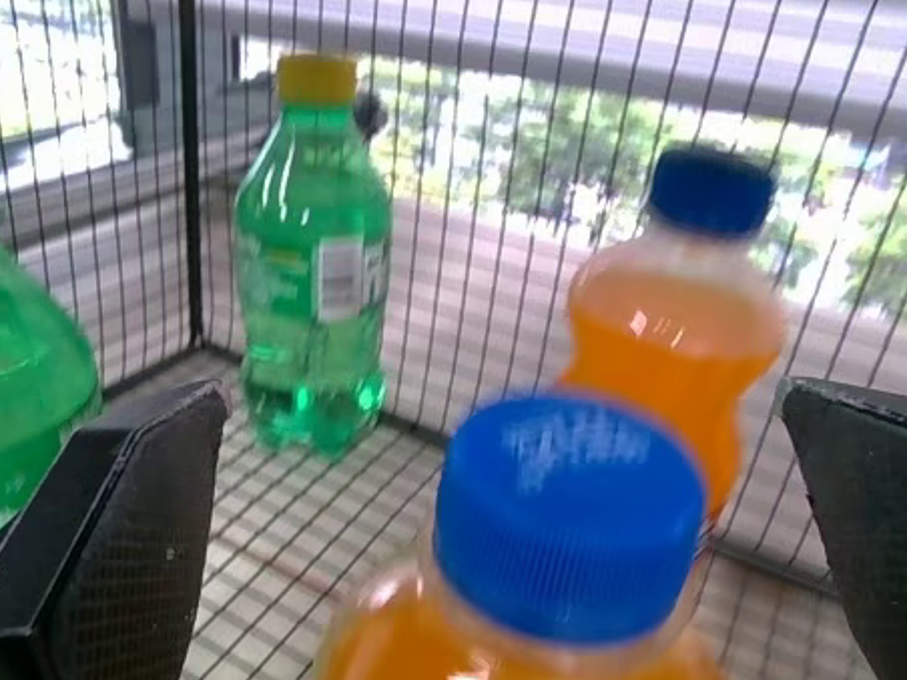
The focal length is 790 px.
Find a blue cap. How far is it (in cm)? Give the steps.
Position in the image: (570, 518)
Opposite edges: (437, 489), (695, 548)
Span in pixels = sqrt((695 - 437)^2 + (548 - 489)^2) = 265 px
True span ≈ 3.2 cm
Distance from the camera = focal length * true span / span in pixels = 790 * 3.2 / 265 = 9.5 cm
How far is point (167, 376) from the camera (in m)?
0.41
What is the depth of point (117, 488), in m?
0.07
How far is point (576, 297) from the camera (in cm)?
21.2
